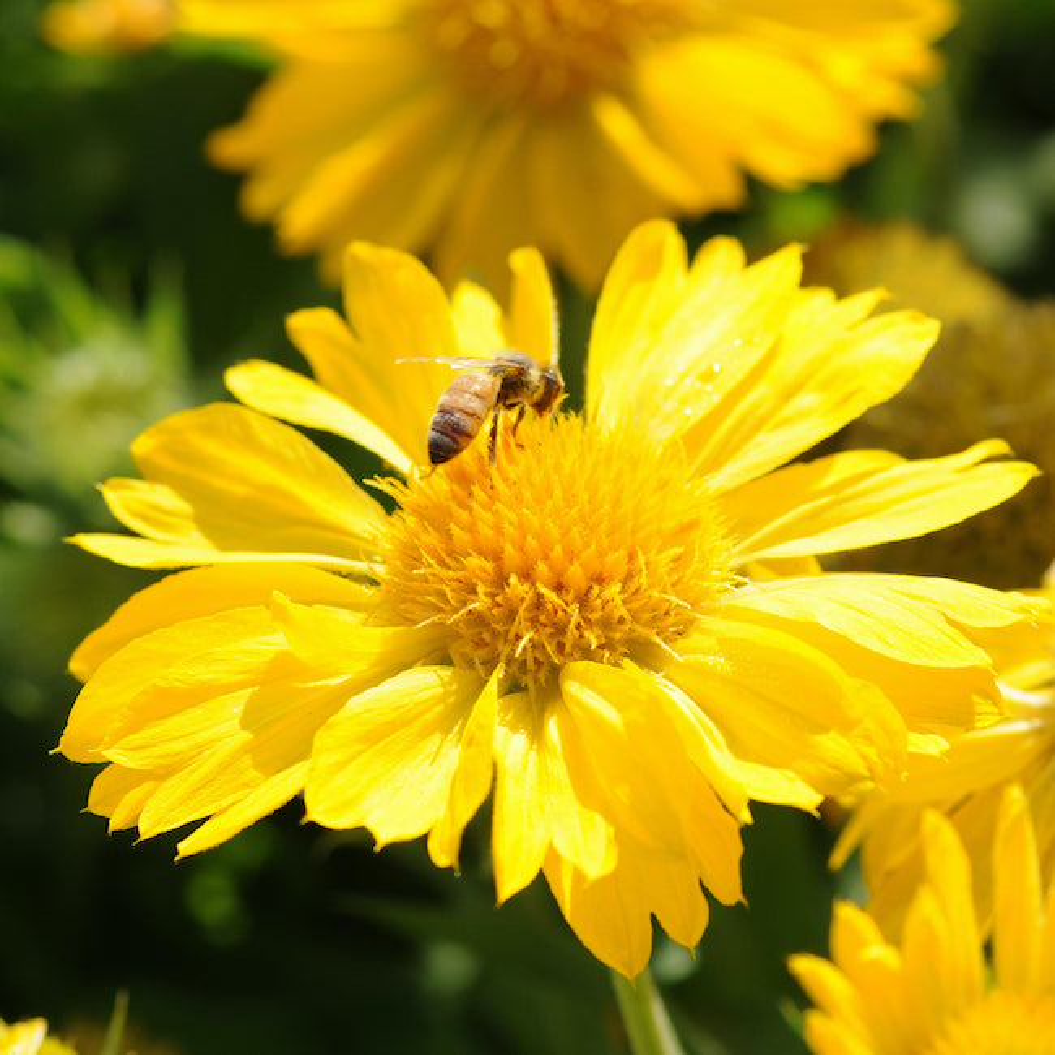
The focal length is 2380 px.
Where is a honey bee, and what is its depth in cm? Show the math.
Pixel: (489, 400)
Opposite edges: (429, 435), (554, 364)
Size in the image = sqrt((554 - 429)^2 + (435 - 364)^2) = 144 px
Real size: about 1.1 cm
Distance = focal length * real size / size in the image = 2380 * 1.1 / 144 = 18.2 cm
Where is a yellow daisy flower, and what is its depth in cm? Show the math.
Pixel: (547, 586)
Opposite edges: (77, 651), (1026, 481)
Size in the image = sqrt((1026 - 77)^2 + (651 - 481)^2) = 964 px
Real size: about 7.1 cm
Distance = focal length * real size / size in the image = 2380 * 7.1 / 964 = 17.5 cm
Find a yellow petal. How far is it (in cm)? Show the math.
Pixel: (867, 499)
Opposite edges: (731, 525), (1036, 473)
Size in the image = sqrt((1036 - 731)^2 + (525 - 473)^2) = 309 px
Real size: about 2.3 cm
Distance = focal length * real size / size in the image = 2380 * 2.3 / 309 = 17.7 cm
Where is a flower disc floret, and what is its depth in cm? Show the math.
Pixel: (555, 552)
Opposite edges: (387, 565), (724, 536)
Size in the image = sqrt((724 - 387)^2 + (565 - 536)^2) = 338 px
Real size: about 2.6 cm
Distance = focal length * real size / size in the image = 2380 * 2.6 / 338 = 18.3 cm
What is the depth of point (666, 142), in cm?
24.7
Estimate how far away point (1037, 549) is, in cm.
19.8
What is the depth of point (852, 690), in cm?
15.9
